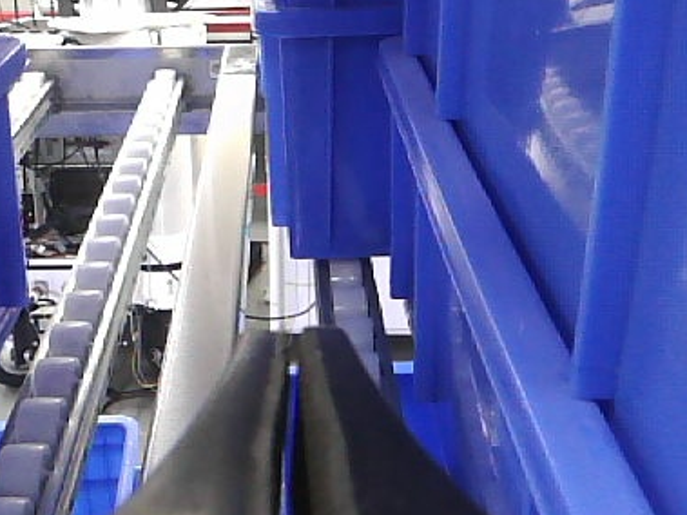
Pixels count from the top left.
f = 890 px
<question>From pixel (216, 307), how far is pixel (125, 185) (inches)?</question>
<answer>approx. 9.9 in</answer>
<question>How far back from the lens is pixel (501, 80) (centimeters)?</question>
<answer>approx. 31.8 cm</answer>
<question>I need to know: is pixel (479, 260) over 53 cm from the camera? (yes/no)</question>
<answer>no</answer>
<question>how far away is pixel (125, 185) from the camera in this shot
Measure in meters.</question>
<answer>approx. 0.734 m</answer>
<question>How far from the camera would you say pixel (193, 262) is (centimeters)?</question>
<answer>approx. 57.6 cm</answer>
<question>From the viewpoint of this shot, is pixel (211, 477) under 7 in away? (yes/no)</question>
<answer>yes</answer>
